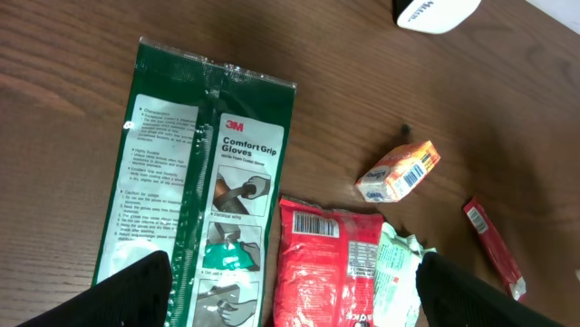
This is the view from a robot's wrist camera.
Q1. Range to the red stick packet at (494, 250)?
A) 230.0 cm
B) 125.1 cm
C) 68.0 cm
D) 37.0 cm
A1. D

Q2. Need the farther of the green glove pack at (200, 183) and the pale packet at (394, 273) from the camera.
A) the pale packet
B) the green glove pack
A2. A

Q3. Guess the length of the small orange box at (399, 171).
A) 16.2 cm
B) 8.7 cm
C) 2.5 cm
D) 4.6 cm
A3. B

